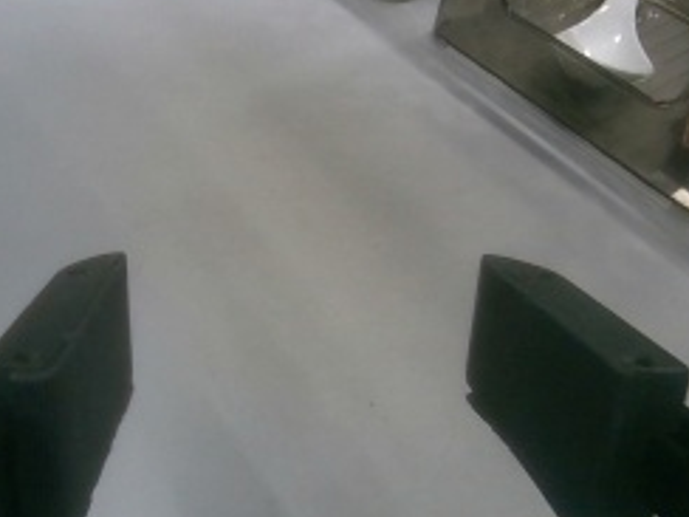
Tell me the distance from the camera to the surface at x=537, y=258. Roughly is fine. Approximately 23 cm.
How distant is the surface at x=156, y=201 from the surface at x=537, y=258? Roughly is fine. Approximately 14 cm.
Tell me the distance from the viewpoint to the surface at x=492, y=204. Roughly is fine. Approximately 25 cm.
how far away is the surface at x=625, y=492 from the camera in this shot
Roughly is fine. Approximately 8 cm.
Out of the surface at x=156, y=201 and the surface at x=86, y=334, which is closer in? The surface at x=86, y=334.
